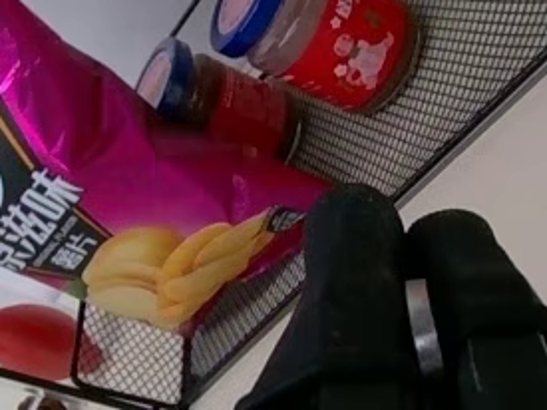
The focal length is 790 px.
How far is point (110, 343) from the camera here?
0.430 metres

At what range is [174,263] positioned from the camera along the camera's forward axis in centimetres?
35.0

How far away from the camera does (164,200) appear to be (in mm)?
331

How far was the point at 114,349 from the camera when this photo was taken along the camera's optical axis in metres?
0.428

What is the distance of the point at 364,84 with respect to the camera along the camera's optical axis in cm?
34.6

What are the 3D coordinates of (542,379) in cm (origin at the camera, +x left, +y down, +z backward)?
(-2.3, 1.5, -6.5)

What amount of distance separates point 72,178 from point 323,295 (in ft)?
0.846

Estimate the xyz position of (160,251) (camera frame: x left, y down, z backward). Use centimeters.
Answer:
(4.8, 2.0, -34.4)

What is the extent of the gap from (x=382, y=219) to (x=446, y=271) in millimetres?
11

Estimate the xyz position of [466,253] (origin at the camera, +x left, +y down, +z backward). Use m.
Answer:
(-0.021, 0.005, -0.083)

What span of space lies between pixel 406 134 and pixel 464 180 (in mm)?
51

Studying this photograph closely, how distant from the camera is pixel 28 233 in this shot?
1.107 ft

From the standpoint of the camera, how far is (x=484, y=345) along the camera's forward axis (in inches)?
2.70

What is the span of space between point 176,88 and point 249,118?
41 millimetres

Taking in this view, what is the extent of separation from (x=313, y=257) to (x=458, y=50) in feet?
0.872

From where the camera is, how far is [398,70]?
13.67 inches

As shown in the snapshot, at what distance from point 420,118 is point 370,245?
261 mm

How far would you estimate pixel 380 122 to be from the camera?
36.2 cm
